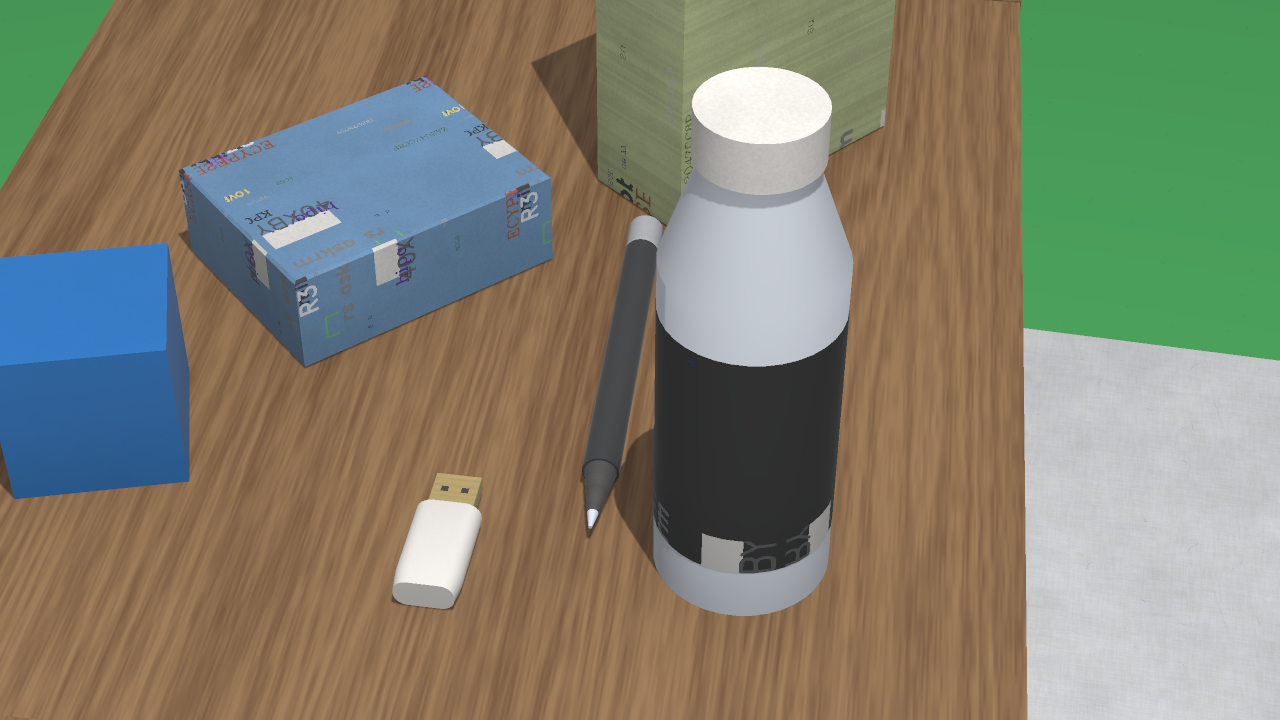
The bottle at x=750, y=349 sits 48.2 centimetres from the camera.
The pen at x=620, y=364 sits 59.5 centimetres from the camera.
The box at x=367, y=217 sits 61.1 centimetres from the camera.
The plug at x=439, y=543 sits 54.3 centimetres from the camera.
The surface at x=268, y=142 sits 63.9 centimetres from the camera.
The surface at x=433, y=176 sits 62.6 centimetres from the camera.
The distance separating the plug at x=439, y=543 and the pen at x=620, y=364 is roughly 8.1 centimetres.
